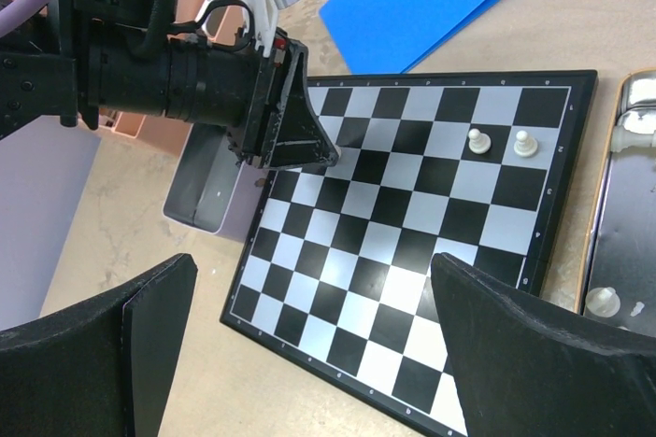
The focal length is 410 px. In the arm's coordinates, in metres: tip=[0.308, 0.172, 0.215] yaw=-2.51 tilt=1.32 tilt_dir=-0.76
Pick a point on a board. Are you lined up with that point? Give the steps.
Board: at (417, 198)
Spot straight below the gripper: (463, 315)
Error right in the picture ≈ -0.026 m
Error up in the picture ≈ 0.097 m
Picture right, in the arm's axes = (cos(yaw), sin(yaw)) = (cos(-2.51), sin(-2.51)) = (-0.807, -0.590)
Picture up, in the arm's axes = (-sin(yaw), cos(yaw)) = (0.590, -0.807)
Move = error right · picture right + error up · picture up = -0.026 · (-0.807, -0.590) + 0.097 · (0.590, -0.807) = (0.078, -0.063) m
Target = tip + move = (0.308, 0.172) + (0.078, -0.063) = (0.386, 0.109) m
Length of the move = √(0.078² + (-0.063)²) = 0.100 m
Lined up (within 0.02 m)? 0.100 ≥ 0.02, so no
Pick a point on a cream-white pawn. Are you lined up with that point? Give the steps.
Cream-white pawn: at (480, 142)
Spot straight below the gripper: (463, 315)
Error right in the picture ≈ 0.032 m
Error up in the picture ≈ 0.125 m
Picture right, in the arm's axes = (cos(yaw), sin(yaw)) = (cos(-2.51), sin(-2.51)) = (-0.807, -0.590)
Picture up, in the arm's axes = (-sin(yaw), cos(yaw)) = (0.590, -0.807)
Move = error right · picture right + error up · picture up = 0.032 · (-0.807, -0.590) + 0.125 · (0.590, -0.807) = (0.048, -0.120) m
Target = tip + move = (0.308, 0.172) + (0.048, -0.120) = (0.356, 0.052) m
Length of the move = √(0.048² + (-0.120)²) = 0.129 m
Lined up (within 0.02 m)? 0.129 ≥ 0.02, so no
